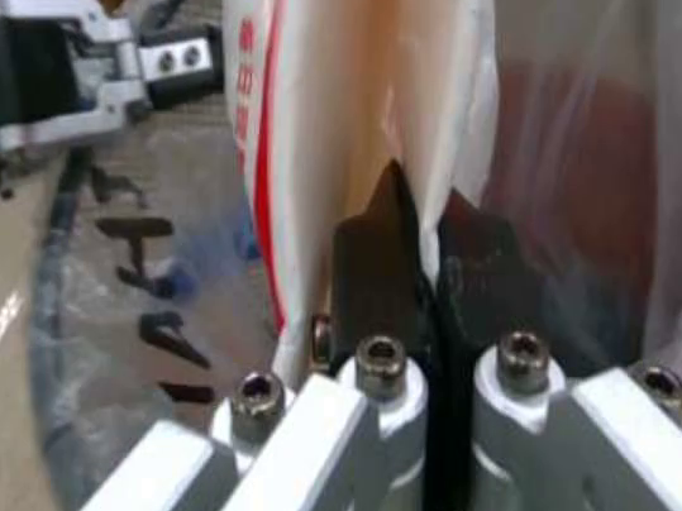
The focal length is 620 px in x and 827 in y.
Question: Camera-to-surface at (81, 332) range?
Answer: 20.2 cm.

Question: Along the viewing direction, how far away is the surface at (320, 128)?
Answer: 12.1 cm.

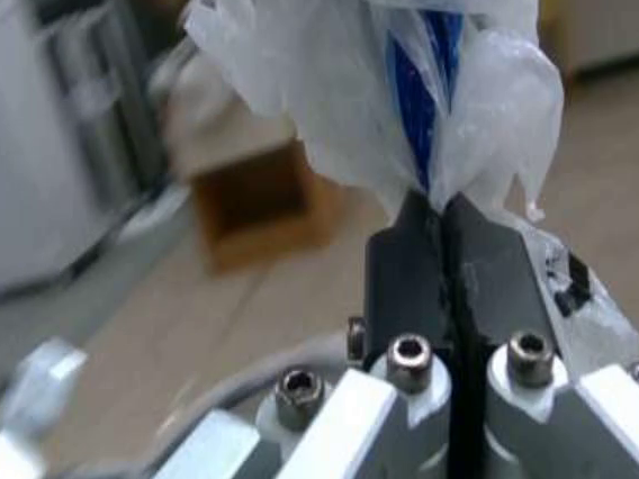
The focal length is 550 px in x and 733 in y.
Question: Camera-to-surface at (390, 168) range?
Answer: 12.9 cm.

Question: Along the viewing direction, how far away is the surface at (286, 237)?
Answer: 179.5 cm.

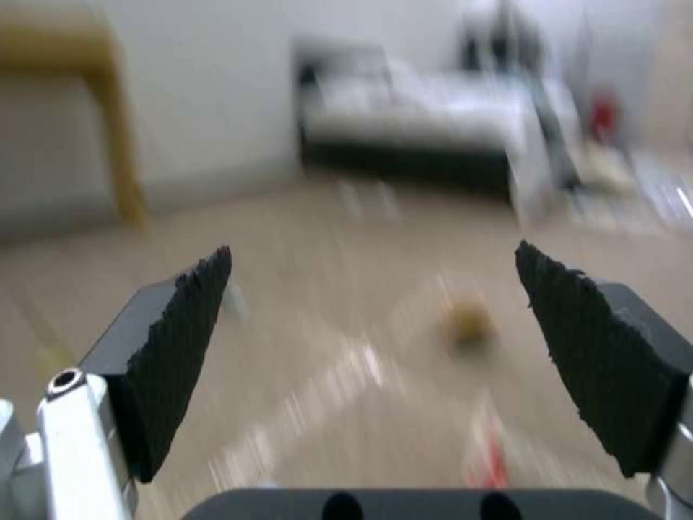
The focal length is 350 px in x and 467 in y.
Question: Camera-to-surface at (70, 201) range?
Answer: 206.5 cm.

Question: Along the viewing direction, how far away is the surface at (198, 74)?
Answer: 252.4 cm.

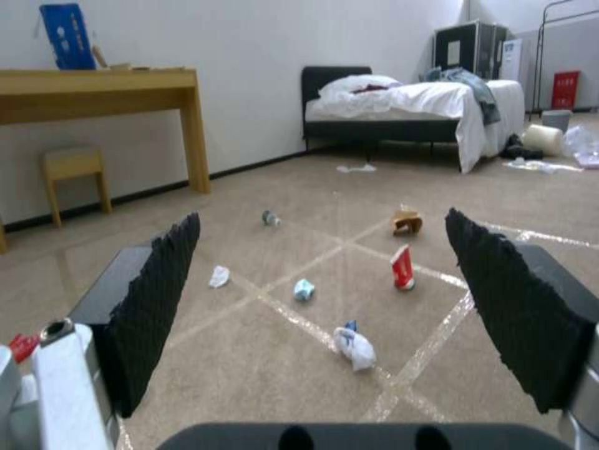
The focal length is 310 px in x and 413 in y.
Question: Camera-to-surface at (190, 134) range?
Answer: 268.3 cm.

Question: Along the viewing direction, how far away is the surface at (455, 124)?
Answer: 254.5 cm.

